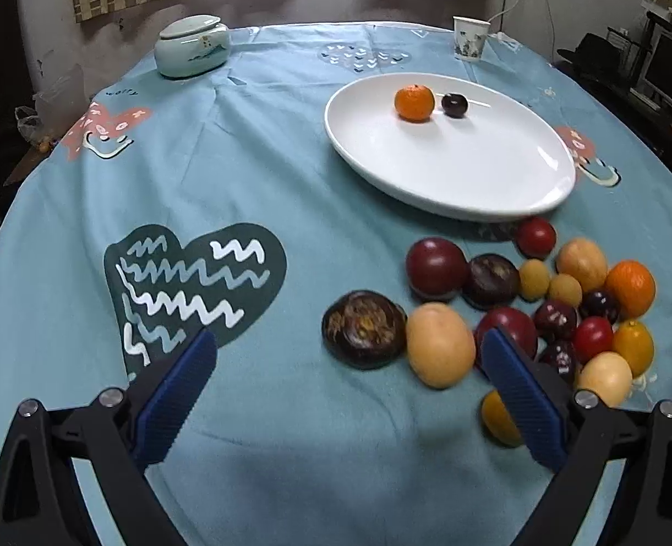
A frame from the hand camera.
- farther from camera (the spot at pixel (x=265, y=236) vs the spot at pixel (x=374, y=41)): the spot at pixel (x=374, y=41)
- 3D distance between the spot at pixel (x=267, y=274) and the spot at pixel (x=265, y=236): 36 millimeters
- the spot at pixel (x=550, y=23) depth value: 905 millimeters
- the spot at pixel (x=267, y=274) camera distance: 223 millimeters
- the spot at pixel (x=183, y=493) depth (from camera): 136 millimeters
- viewer distance to the spot at pixel (x=619, y=255): 234 millimeters
- depth at the spot at pixel (x=321, y=137): 324 millimeters
